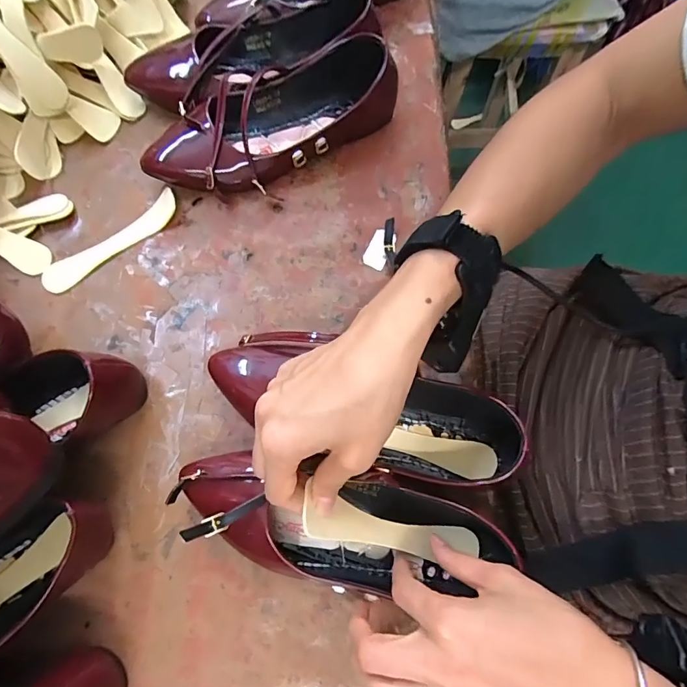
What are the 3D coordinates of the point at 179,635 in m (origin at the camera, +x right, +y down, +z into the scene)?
(-0.123, 0.218, 0.300)

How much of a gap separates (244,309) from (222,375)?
69mm

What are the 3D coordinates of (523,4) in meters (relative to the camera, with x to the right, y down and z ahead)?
(0.269, -0.511, 0.708)

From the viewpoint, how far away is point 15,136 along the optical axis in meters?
0.402

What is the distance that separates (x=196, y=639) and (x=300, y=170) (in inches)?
16.11

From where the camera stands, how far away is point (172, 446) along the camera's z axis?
344mm

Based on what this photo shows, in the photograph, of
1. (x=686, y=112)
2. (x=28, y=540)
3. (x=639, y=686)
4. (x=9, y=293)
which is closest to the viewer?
(x=639, y=686)

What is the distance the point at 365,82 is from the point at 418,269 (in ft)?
0.916

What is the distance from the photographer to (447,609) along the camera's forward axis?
22.7 centimetres

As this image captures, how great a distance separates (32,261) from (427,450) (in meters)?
0.391

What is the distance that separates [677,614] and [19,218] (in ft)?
2.140

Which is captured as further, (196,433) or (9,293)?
(9,293)

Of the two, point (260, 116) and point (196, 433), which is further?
point (260, 116)

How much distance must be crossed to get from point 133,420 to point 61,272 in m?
0.159

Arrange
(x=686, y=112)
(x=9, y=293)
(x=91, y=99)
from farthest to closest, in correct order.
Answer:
1. (x=91, y=99)
2. (x=9, y=293)
3. (x=686, y=112)

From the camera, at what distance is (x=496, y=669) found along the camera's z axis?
0.211 metres

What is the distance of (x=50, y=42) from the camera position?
39.2 cm

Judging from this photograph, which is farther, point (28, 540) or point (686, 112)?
point (28, 540)

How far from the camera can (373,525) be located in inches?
11.48

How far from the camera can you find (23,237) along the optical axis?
1.271 feet

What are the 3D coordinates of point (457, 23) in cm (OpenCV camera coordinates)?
(17.1, -48.8, 70.7)

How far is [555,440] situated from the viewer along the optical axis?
373 millimetres

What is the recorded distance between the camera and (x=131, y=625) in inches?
11.83
